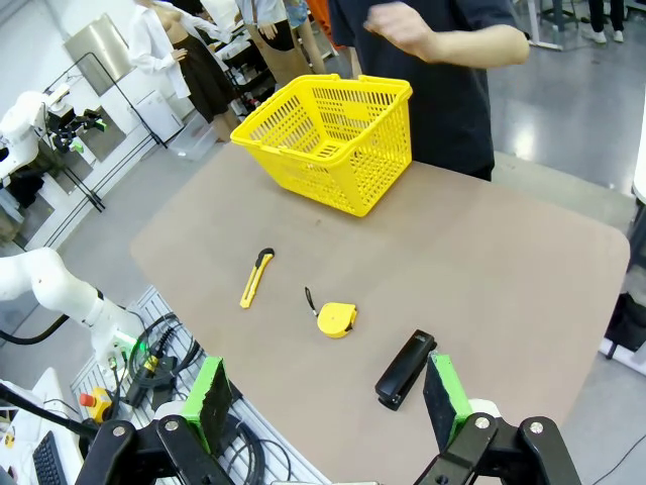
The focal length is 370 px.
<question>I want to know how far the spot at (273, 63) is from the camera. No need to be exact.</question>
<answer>2.07 m</answer>
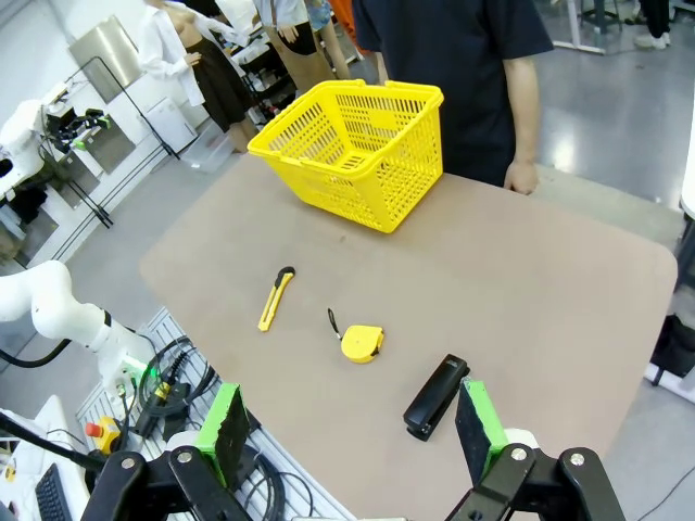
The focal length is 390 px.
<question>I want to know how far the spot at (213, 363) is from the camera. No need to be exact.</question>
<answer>0.72 m</answer>
